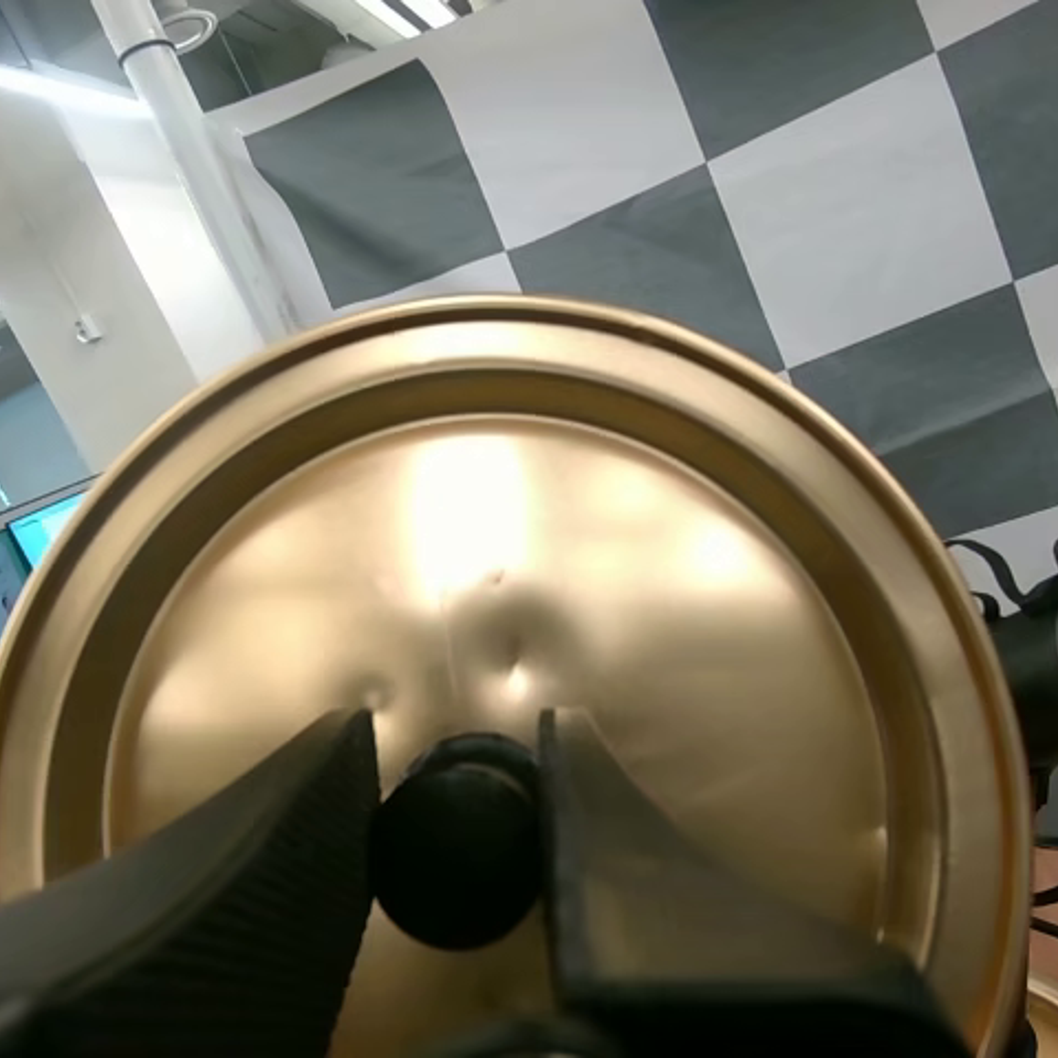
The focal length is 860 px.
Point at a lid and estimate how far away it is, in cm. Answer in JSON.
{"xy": [455, 516], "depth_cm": 15.8}
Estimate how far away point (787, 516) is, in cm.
15.1
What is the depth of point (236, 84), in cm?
399.2
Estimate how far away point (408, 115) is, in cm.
63.6
